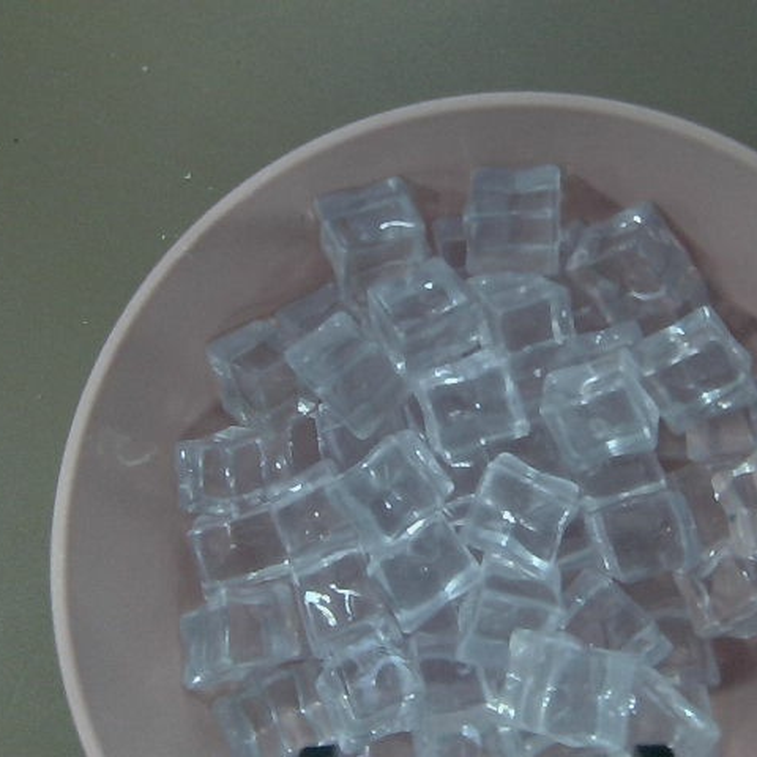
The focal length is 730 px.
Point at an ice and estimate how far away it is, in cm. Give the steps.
Pixel: (514, 204)
Edge pixels: (512, 169), (512, 270)
Apparent size = 270 − 169 = 101 px
True size ≈ 2.5 cm
Depth = focal length × true size / apparent size = 730 × 2.5 / 101 = 18.1 cm
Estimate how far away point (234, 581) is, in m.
0.19
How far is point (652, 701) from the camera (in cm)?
18.2
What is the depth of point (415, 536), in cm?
18.9
